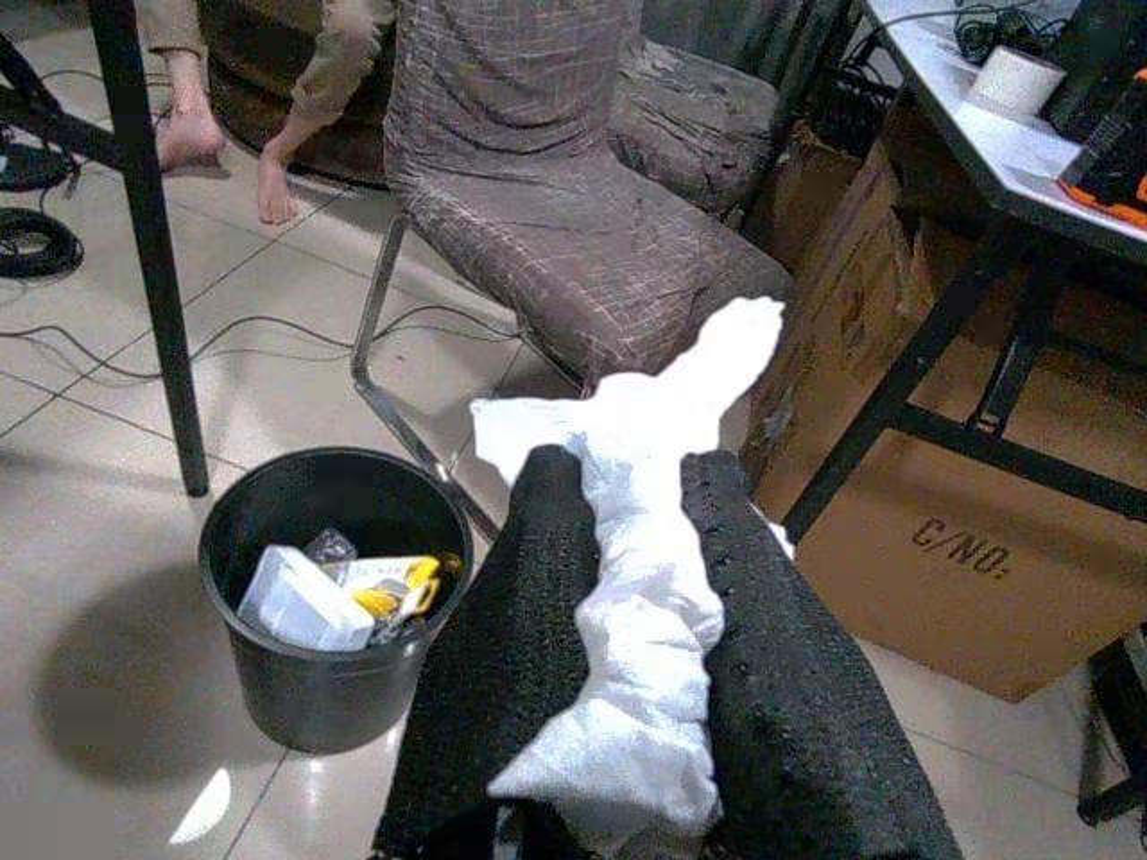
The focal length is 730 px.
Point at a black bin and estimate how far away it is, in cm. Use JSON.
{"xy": [400, 518], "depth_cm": 82.2}
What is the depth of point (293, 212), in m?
1.447
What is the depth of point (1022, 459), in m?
0.674
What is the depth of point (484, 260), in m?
0.838
